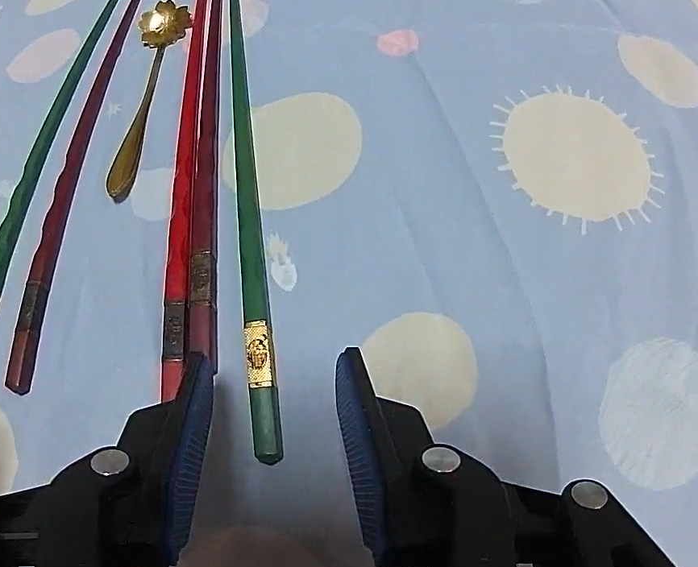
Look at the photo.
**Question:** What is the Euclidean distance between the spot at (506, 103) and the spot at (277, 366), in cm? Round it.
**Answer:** It comes to 13 cm.

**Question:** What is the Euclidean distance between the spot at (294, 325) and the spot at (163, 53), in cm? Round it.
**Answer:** It comes to 15 cm.

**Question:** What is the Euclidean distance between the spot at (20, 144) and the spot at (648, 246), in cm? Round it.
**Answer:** It comes to 26 cm.

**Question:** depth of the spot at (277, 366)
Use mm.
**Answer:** Around 140 mm.

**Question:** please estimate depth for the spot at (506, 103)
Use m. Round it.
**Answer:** Close to 0.18 m.

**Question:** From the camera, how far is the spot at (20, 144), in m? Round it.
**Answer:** The spot at (20, 144) sits about 0.19 m away.

